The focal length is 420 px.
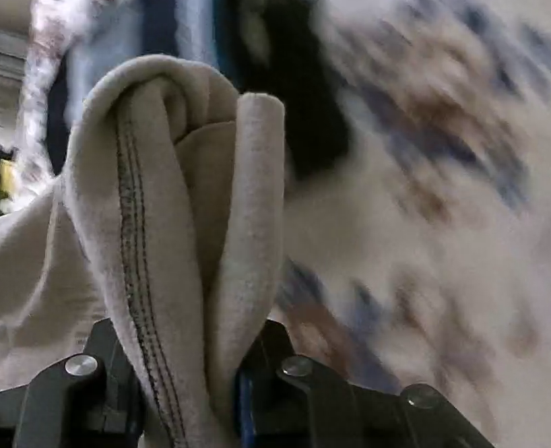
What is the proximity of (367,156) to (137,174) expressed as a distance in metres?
0.313

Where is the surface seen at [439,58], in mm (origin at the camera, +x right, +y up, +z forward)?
(154, 141, 331)

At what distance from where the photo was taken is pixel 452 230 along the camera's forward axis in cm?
31.6

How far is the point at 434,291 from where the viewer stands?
12.59 inches

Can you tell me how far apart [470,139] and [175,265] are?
0.982ft

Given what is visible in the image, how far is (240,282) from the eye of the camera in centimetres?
9.1

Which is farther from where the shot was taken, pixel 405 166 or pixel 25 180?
pixel 25 180

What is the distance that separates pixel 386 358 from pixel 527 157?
198 mm

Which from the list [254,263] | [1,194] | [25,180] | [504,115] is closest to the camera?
[254,263]

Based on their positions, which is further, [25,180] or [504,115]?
[25,180]

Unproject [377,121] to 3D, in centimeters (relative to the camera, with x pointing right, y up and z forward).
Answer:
(9.7, 9.2, 37.0)

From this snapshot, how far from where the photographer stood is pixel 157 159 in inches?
3.58

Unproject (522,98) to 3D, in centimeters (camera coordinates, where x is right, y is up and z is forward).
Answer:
(20.7, 9.2, 28.2)

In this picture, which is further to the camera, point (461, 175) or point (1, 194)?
point (1, 194)

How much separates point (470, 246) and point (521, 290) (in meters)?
0.057

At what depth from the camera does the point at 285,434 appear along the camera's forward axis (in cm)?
7.4

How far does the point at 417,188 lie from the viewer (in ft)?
1.117

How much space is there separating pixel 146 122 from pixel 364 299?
0.992 feet

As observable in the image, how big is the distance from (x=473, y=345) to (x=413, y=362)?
0.053m

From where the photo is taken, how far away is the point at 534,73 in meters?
0.274

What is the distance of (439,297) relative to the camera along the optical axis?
1.036 feet

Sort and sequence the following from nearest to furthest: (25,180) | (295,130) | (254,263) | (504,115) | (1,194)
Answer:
(254,263)
(504,115)
(295,130)
(25,180)
(1,194)

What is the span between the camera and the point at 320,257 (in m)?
0.392
